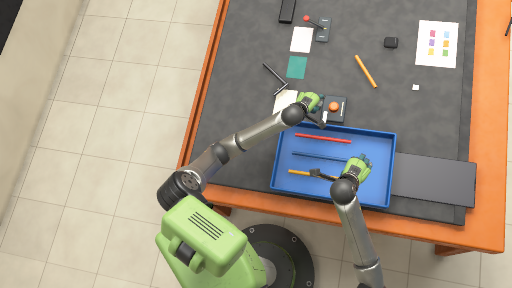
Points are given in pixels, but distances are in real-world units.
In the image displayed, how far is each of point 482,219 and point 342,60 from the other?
2.784 ft

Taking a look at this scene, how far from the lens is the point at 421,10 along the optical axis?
6.022 feet

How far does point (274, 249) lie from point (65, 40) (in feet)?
7.031

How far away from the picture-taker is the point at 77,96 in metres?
2.878

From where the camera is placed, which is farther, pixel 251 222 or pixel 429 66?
pixel 251 222

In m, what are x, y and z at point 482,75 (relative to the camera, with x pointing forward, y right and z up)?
(1.727, 0.948, 0.287)

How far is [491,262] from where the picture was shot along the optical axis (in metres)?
2.150

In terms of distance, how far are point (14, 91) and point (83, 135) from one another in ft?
1.606

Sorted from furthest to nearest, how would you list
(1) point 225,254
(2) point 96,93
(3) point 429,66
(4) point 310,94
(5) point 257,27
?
(2) point 96,93
(5) point 257,27
(3) point 429,66
(4) point 310,94
(1) point 225,254

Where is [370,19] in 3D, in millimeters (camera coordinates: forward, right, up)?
(1862, 517, 562)

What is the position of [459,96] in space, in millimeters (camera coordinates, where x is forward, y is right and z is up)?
(1688, 833, 194)

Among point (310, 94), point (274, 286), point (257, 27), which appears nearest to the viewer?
point (310, 94)

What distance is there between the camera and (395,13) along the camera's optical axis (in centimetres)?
185.1

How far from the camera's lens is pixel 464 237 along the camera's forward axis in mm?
1545

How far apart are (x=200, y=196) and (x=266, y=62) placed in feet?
2.920

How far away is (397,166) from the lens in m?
1.630

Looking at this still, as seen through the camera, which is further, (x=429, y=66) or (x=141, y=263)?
(x=141, y=263)

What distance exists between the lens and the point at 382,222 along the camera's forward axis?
5.277 feet

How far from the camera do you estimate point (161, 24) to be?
295.4 centimetres

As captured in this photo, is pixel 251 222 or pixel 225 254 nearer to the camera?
pixel 225 254

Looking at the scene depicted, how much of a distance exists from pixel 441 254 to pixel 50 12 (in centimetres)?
286.8

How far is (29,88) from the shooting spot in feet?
8.980

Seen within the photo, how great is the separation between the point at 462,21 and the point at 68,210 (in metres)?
2.440
